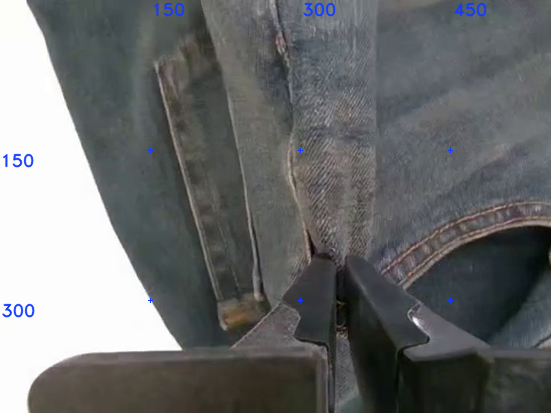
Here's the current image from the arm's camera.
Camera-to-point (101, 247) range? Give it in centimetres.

21.6 cm

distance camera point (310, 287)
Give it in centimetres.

8.2 cm

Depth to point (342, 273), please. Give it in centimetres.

9.5 cm

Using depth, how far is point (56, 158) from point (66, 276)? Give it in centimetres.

6.5 cm

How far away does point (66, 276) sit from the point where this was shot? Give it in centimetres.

21.5 cm

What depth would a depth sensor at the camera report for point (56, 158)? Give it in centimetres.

21.0 cm

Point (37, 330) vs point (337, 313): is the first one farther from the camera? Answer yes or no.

yes

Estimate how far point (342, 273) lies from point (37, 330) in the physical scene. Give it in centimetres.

20.1 cm

